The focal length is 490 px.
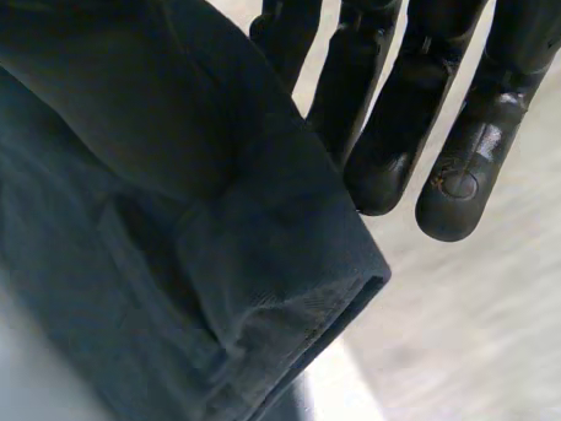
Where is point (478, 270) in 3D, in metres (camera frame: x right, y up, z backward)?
(0.238, -0.072, -0.569)

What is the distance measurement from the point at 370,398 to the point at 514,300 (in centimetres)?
21.2

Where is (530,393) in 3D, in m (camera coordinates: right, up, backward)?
(0.280, -0.205, -0.520)

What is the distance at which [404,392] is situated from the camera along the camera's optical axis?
1.897 feet

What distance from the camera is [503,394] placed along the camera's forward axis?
531 mm

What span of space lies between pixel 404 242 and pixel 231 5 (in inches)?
19.38

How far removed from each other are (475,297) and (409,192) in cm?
15.4

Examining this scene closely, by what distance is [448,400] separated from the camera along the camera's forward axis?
55.5 centimetres

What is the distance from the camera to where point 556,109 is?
56.5 cm

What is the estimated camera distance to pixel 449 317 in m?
0.573

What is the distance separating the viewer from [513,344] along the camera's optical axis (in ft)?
1.760

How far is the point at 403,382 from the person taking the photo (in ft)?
1.907

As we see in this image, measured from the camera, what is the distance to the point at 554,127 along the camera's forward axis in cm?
56.3

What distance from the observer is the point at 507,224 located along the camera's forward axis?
22.22 inches

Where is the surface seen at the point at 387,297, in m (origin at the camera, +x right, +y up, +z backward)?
(0.137, -0.111, -0.610)

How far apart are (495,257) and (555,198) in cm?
9.6

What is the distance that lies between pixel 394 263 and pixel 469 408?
19.1cm

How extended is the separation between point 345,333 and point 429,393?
0.410 feet
